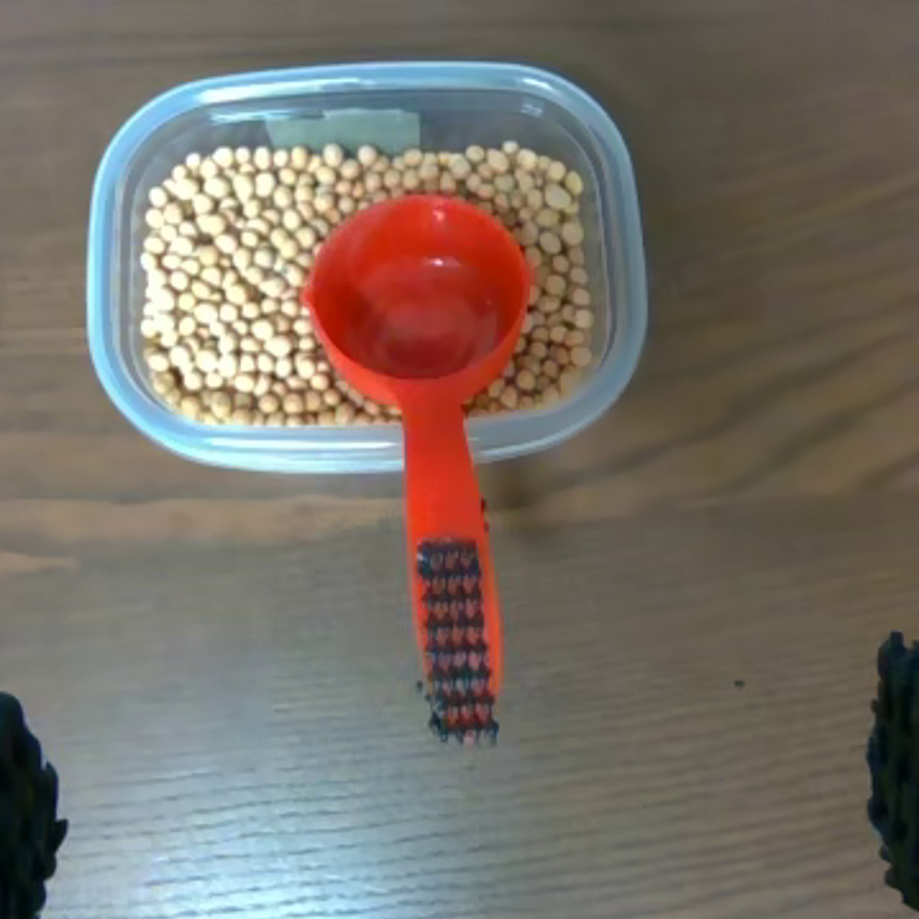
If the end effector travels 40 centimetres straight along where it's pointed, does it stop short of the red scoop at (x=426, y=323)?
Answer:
No.
